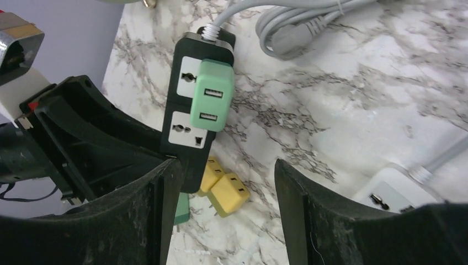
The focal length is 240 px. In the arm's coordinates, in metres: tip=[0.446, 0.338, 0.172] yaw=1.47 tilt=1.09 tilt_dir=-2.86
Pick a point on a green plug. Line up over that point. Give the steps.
Green plug: at (212, 95)
Spot straight below the gripper: (310, 159)
Gap right in the picture ≈ -0.012 m
Gap up in the picture ≈ 0.045 m
Picture right, in the arm's axes = (cos(yaw), sin(yaw)) = (cos(1.47), sin(1.47)) = (0.101, 0.995)
Picture up, in the arm's axes = (-sin(yaw), cos(yaw)) = (-0.995, 0.101)
Move = gap right × picture right + gap up × picture up = -0.012 × (0.101, 0.995) + 0.045 × (-0.995, 0.101) = (-0.046, -0.007) m
New position = tip + move = (0.446, 0.338) + (-0.046, -0.007) = (0.400, 0.331) m
Length of the move = √((-0.046)² + (-0.007)²) = 0.047 m
Already lined up (within 0.02 m)? 0.047 ≥ 0.02, so no
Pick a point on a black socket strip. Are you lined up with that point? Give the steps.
Black socket strip: at (189, 157)
Spot straight below the gripper: (310, 159)
Gap right in the picture ≈ -0.084 m
Gap up in the picture ≈ 0.004 m
Picture right, in the arm's axes = (cos(yaw), sin(yaw)) = (cos(1.47), sin(1.47)) = (0.101, 0.995)
Picture up, in the arm's axes = (-sin(yaw), cos(yaw)) = (-0.995, 0.101)
Move = gap right × picture right + gap up × picture up = -0.084 × (0.101, 0.995) + 0.004 × (-0.995, 0.101) = (-0.012, -0.083) m
New position = tip + move = (0.446, 0.338) + (-0.012, -0.083) = (0.434, 0.255) m
Length of the move = √((-0.012)² + (-0.083)²) = 0.084 m
Lined up (within 0.02 m)? 0.084 ≥ 0.02, so no
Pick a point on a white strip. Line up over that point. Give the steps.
White strip: at (389, 190)
Spot straight below the gripper: (310, 159)
Gap right in the picture ≈ 0.077 m
Gap up in the picture ≈ -0.026 m
Picture right, in the arm's axes = (cos(yaw), sin(yaw)) = (cos(1.47), sin(1.47)) = (0.101, 0.995)
Picture up, in the arm's axes = (-sin(yaw), cos(yaw)) = (-0.995, 0.101)
Move = gap right × picture right + gap up × picture up = 0.077 × (0.101, 0.995) + (-0.026) × (-0.995, 0.101) = (0.034, 0.074) m
New position = tip + move = (0.446, 0.338) + (0.034, 0.074) = (0.480, 0.412) m
Length of the move = √(0.034² + 0.074²) = 0.081 m
Already lined up (within 0.02 m)? 0.081 ≥ 0.02, so no
